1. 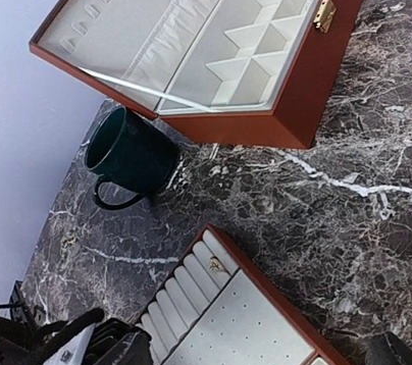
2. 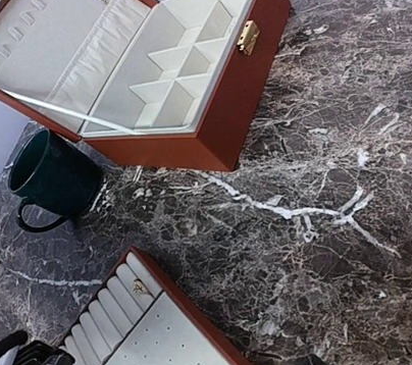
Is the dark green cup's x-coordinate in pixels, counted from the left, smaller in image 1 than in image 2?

No.

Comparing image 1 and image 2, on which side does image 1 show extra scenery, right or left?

Left.

